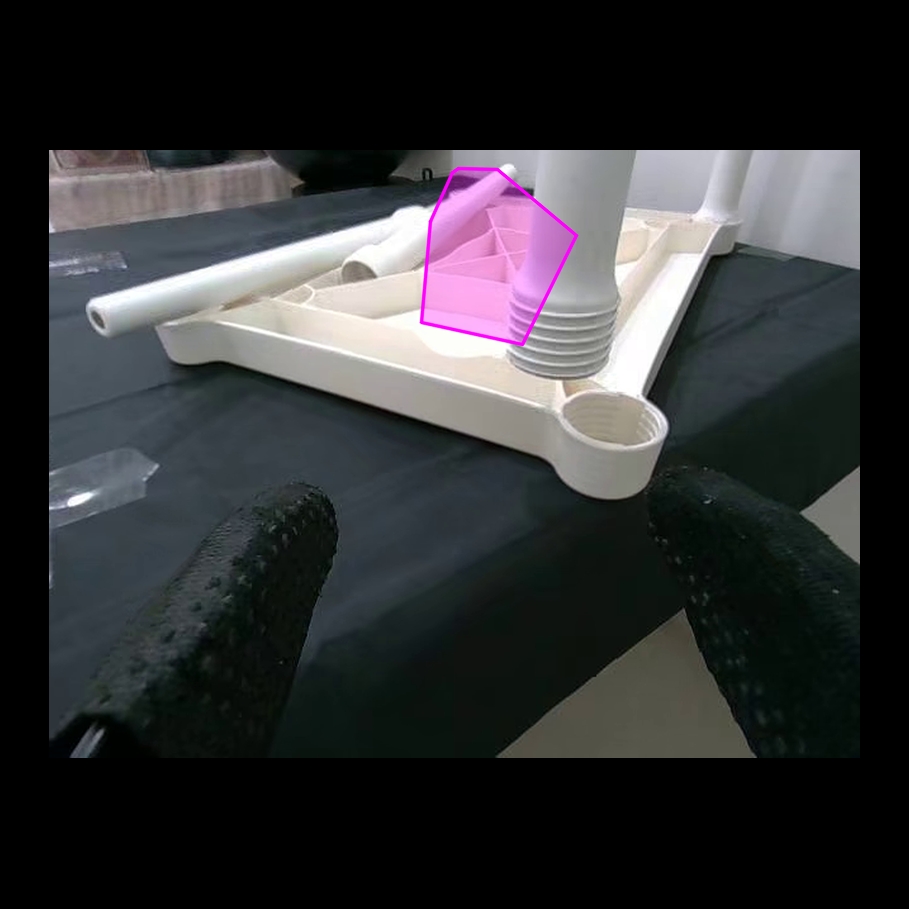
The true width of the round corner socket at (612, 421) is 0.044 m.
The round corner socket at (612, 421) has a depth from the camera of 0.248 m.
